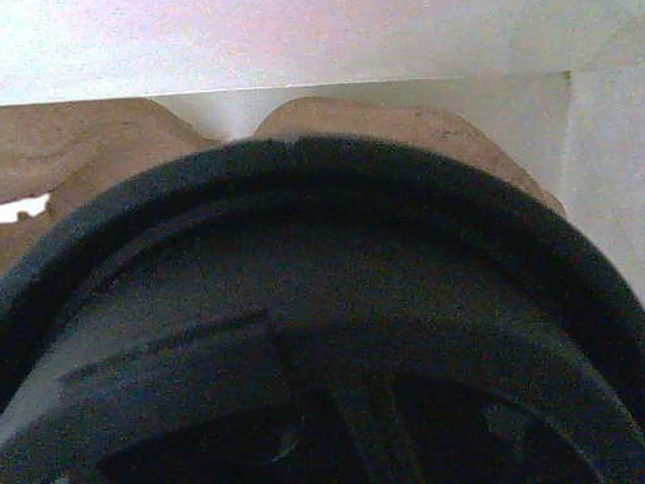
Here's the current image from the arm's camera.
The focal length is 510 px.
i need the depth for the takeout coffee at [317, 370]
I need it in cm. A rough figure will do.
5 centimetres
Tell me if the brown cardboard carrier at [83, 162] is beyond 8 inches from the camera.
no
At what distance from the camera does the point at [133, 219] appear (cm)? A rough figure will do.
6 centimetres
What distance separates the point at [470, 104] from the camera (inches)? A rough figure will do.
6 inches
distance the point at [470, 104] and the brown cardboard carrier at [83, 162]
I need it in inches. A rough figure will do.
5 inches
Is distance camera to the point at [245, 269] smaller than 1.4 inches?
no
